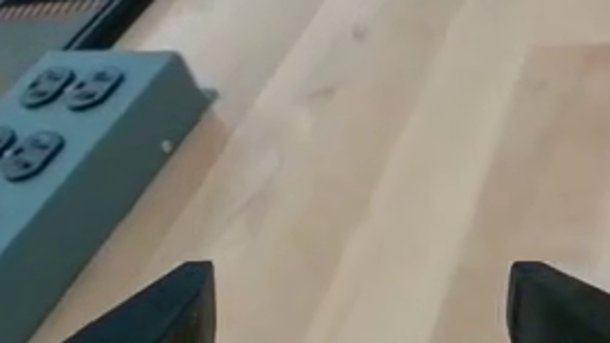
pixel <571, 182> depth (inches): 10.7
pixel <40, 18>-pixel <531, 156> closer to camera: pixel <531, 156>
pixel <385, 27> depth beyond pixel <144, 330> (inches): 12.9
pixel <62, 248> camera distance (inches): 13.0
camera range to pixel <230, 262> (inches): 12.2
